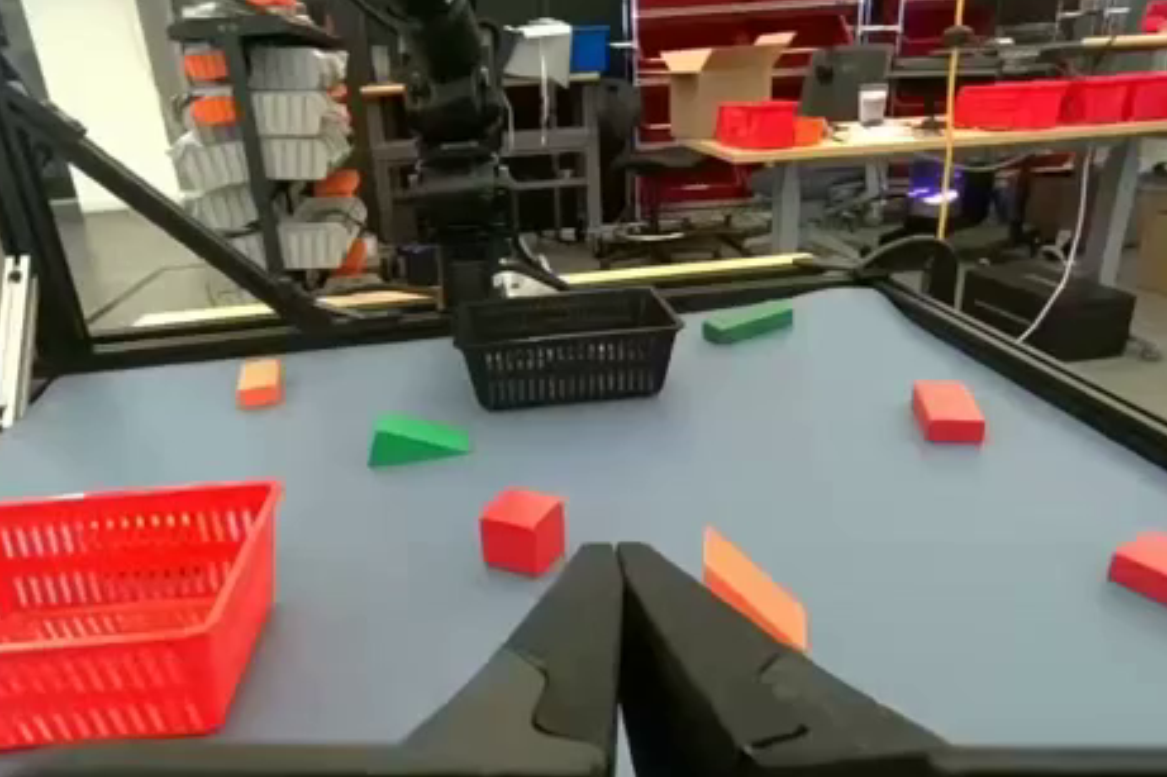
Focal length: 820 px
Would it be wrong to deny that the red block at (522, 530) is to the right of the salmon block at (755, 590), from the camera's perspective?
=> no
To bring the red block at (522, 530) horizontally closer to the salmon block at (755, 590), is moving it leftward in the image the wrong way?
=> yes
